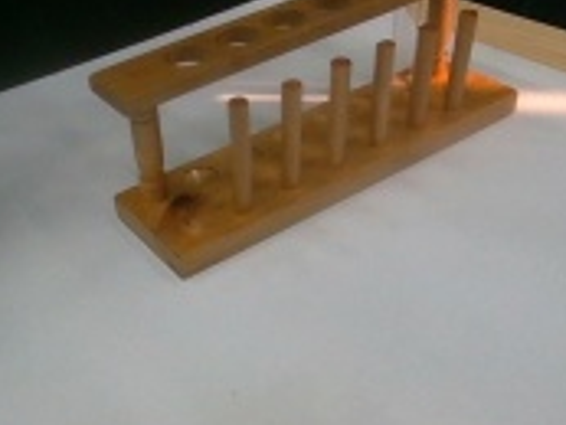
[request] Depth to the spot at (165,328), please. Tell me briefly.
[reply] It's about 31 cm away.
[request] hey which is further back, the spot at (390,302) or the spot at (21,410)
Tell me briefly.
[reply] The spot at (390,302) lies farther out.
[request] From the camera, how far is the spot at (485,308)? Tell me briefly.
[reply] Around 32 cm.
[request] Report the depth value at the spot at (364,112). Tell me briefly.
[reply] Depth: 42 cm.
